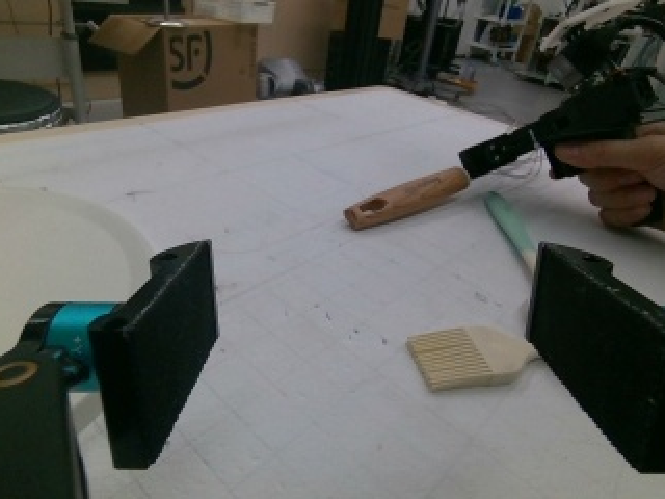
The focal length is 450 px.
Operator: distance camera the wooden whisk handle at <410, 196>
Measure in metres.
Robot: 0.325
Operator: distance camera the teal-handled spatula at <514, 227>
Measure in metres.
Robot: 0.326
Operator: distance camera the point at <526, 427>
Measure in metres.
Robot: 0.185
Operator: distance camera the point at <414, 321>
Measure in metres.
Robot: 0.232
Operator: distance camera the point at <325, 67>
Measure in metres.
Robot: 3.302
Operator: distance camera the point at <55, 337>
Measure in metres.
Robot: 0.075
